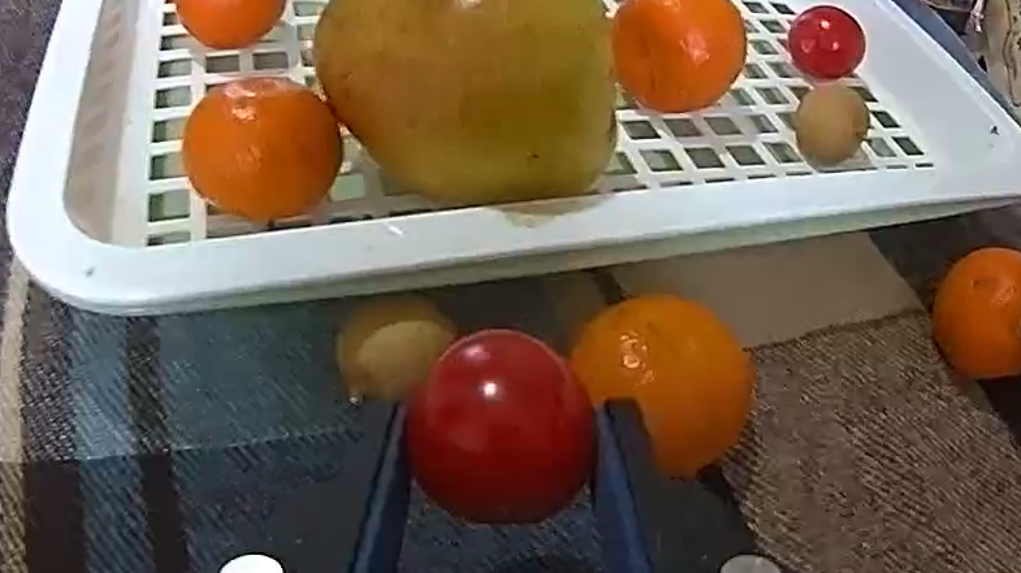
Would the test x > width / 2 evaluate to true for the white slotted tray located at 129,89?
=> No
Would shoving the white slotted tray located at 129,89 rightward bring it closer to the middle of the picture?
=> Yes
